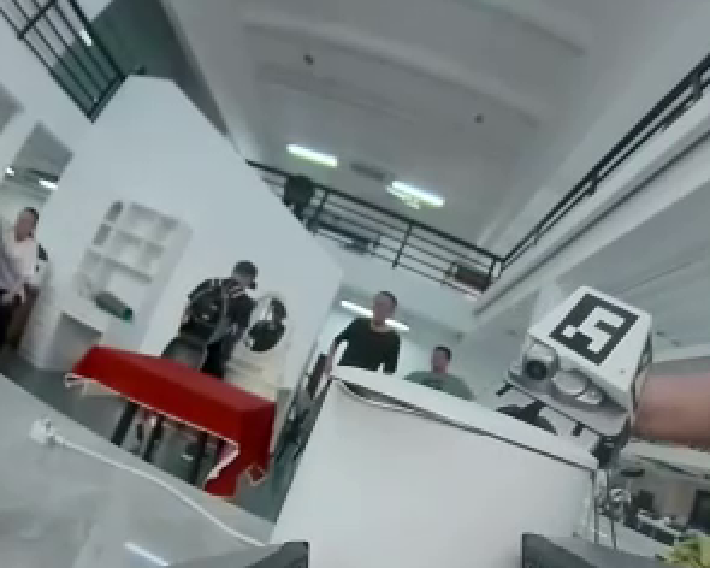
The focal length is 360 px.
Question: Depth of the spot at (155, 523) from the viewer?
Answer: 0.35 m

Question: Say the depth of the spot at (480, 330).
Answer: 5.17 m

Question: How far away from the viewer does the spot at (116, 386) sit?
Answer: 1.36 m

Question: Looking at this photo, would you say the spot at (196, 66) is nearer to the camera than the spot at (150, 330)? (yes/no)
Answer: no

Question: the depth at the spot at (294, 152)?
Answer: 9.62 m

Question: Let me know the depth of the spot at (441, 99).
Answer: 6.19 m

